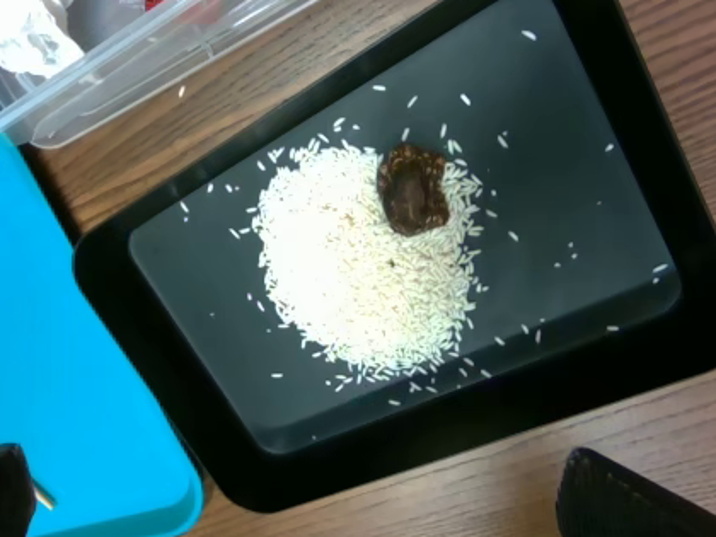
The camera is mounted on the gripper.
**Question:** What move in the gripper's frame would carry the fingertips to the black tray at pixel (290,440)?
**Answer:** left 0.2 centimeters, down 16.4 centimeters, forward 19.7 centimeters

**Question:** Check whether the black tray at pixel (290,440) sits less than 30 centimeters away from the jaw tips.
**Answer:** yes

